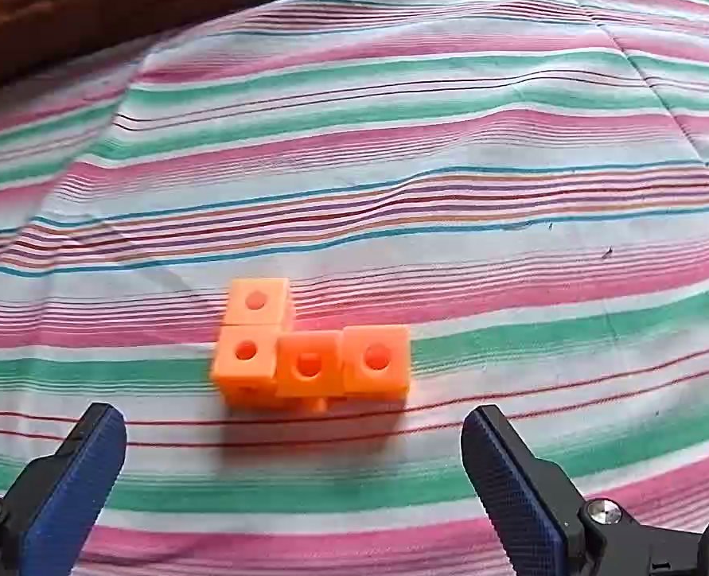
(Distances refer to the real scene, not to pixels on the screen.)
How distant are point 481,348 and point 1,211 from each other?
25.8 centimetres

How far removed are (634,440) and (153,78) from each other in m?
0.314

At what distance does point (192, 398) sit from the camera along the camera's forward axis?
15.9 centimetres

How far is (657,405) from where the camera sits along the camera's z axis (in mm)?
143

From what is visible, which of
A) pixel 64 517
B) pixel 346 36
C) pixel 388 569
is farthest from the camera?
pixel 346 36

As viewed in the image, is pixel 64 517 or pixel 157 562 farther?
pixel 157 562

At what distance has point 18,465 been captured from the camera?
14.2 centimetres

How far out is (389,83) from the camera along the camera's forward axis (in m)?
0.256

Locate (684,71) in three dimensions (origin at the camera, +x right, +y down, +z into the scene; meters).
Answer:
(0.234, -0.144, 0.257)

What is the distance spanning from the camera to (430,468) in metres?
0.141

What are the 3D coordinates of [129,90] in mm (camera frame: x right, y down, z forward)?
(-138, -124, 264)

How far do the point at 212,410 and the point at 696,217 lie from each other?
0.225 m

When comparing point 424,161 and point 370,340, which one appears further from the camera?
point 424,161

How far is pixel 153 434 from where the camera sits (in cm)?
15.1

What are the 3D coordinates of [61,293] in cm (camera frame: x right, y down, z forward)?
(-12.8, 0.3, 18.8)

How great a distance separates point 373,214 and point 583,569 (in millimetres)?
159

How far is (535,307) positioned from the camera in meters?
0.171

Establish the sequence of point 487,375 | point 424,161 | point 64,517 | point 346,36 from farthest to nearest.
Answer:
point 346,36, point 424,161, point 487,375, point 64,517

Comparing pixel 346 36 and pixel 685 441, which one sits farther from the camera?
pixel 346 36

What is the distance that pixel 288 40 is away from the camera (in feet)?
0.951

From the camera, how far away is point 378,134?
0.233m

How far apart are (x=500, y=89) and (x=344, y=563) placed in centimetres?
23.8

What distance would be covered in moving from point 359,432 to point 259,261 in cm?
8.1
